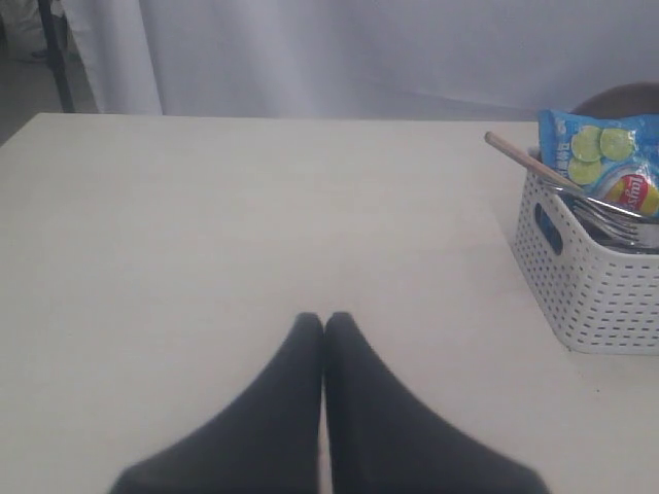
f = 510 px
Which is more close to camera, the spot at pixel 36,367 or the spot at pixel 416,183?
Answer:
The spot at pixel 36,367
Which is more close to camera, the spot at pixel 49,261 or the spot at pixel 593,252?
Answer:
The spot at pixel 593,252
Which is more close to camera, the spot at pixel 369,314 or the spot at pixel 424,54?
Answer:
The spot at pixel 369,314
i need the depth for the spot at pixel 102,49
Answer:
29.5 in
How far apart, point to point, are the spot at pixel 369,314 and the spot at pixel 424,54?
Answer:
19.5 in
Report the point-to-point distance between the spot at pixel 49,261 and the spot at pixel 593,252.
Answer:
16.3 in
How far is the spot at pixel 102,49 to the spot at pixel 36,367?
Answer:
21.9 in
